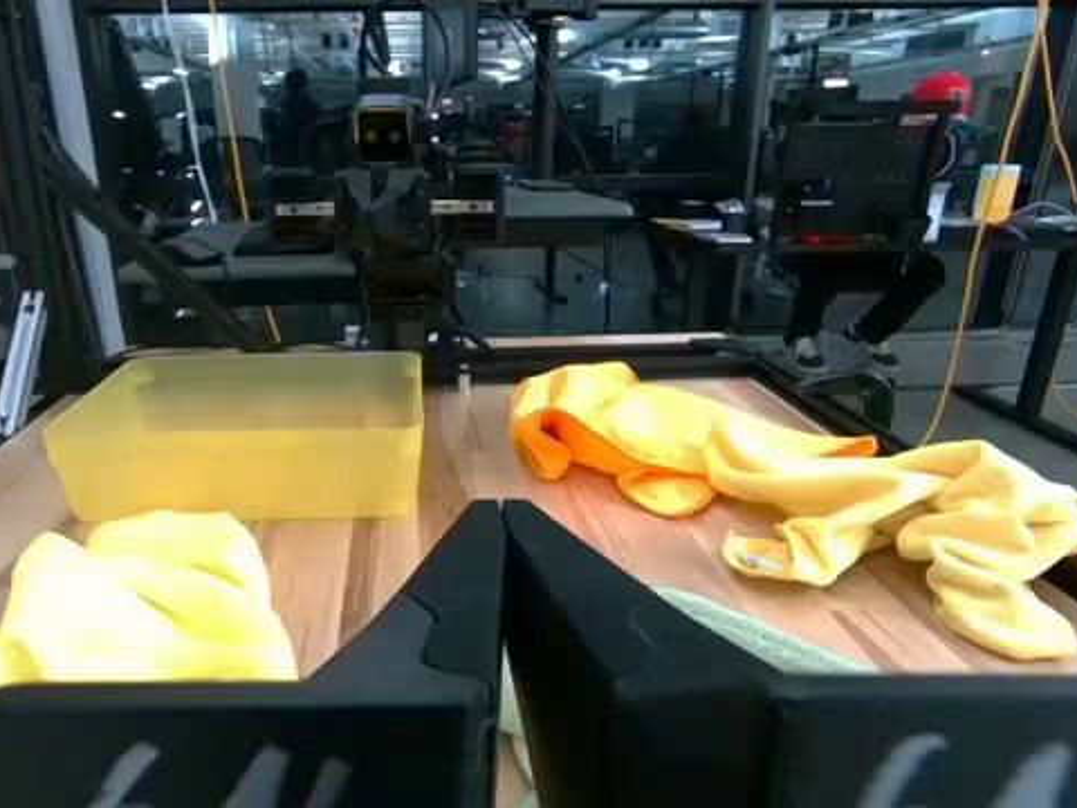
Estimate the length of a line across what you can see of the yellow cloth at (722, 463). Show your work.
Actual size ≈ 37.6 cm
Opposite edges: (515, 399), (1048, 566)
Size in pixels = √((1048 - 515)² + (566 - 399)²) = 559 px
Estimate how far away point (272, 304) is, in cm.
111.1
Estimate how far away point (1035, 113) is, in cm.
329.1
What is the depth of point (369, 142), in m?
0.581
